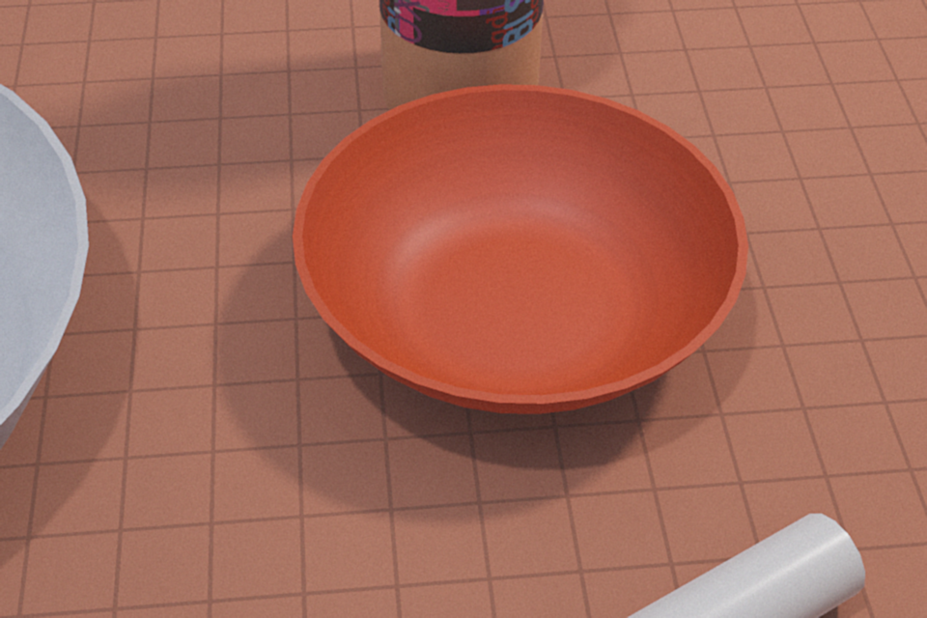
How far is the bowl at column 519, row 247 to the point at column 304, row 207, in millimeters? 79mm.
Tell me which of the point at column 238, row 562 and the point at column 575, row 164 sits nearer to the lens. The point at column 238, row 562.
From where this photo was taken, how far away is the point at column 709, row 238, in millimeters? 470mm.
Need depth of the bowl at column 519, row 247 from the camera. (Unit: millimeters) 498mm.
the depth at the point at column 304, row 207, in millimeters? 462mm.
